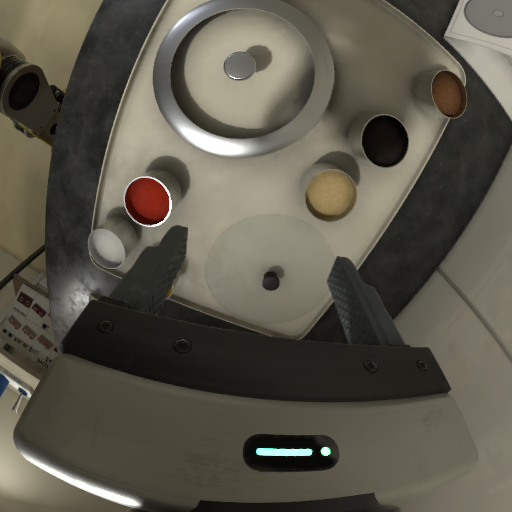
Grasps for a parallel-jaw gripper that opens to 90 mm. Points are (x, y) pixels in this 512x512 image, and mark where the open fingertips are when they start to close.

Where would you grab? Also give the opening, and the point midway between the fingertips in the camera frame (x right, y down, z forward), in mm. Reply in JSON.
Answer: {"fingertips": [[299, 211], [349, 165]], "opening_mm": 81, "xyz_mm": [80, -80, 286]}

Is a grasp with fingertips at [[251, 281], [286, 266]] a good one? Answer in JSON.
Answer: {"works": true}

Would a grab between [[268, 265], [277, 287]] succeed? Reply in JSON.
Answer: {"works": true}

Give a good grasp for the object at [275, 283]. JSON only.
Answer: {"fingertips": [[255, 277], [287, 276]]}

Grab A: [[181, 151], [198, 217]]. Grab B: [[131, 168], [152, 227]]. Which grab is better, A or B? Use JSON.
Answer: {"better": "B", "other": "slips"}

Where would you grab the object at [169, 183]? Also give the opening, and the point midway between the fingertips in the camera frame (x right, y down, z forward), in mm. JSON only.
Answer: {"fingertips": [[139, 167], [176, 219]], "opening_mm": 81, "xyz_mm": [-120, -77, 292]}

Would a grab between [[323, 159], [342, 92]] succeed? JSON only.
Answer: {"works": false, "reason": "misses"}

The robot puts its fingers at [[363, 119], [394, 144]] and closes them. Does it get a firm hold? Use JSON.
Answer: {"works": false, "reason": "too_narrow"}

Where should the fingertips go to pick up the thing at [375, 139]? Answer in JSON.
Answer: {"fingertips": [[368, 172], [376, 105]]}

